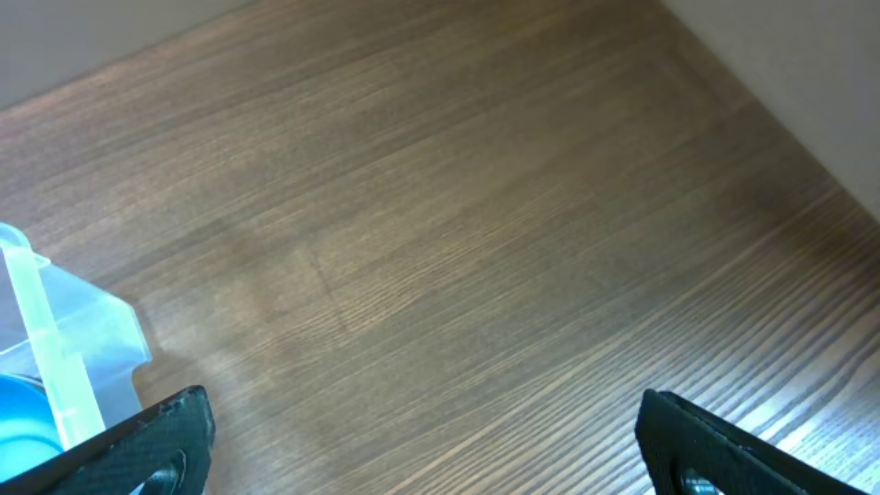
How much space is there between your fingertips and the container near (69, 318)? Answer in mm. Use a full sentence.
The Euclidean distance from the gripper fingertips to the container is 309 millimetres.
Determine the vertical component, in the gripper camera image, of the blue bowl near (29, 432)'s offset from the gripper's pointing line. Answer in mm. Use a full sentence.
In the wrist camera image, the vertical offset of the blue bowl from the gripper's pointing line is 171 millimetres down.
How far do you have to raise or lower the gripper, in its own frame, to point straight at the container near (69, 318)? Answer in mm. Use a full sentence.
In the gripper's frame, the vertical correction needed to align with the container near (69, 318) is 92 millimetres down.
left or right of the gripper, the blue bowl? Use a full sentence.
For alignment with the blue bowl, the direction of travel is left.
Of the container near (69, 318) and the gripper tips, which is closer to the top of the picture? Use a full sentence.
The container near (69, 318) is closer to the top edge than the gripper tips.
